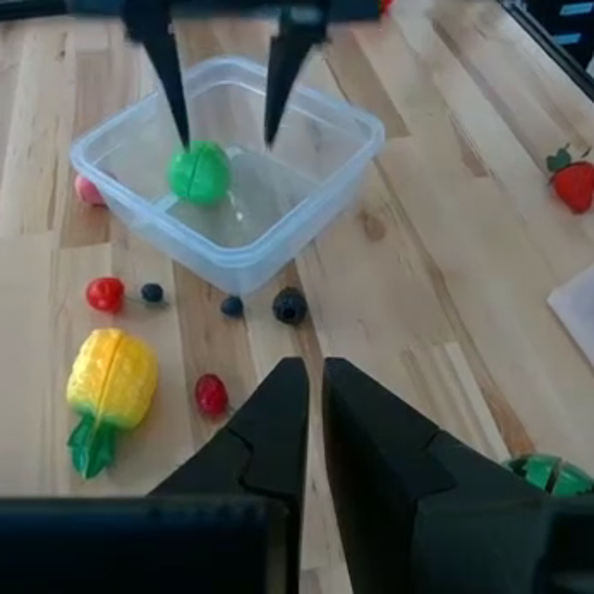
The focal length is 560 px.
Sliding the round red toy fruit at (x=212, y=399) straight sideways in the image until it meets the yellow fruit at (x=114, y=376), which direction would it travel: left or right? left
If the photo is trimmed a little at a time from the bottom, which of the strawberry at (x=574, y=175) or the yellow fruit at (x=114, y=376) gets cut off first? the yellow fruit
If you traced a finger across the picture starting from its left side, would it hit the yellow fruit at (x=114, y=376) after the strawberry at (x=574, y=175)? no
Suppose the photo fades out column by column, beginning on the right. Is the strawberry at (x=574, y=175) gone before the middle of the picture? yes
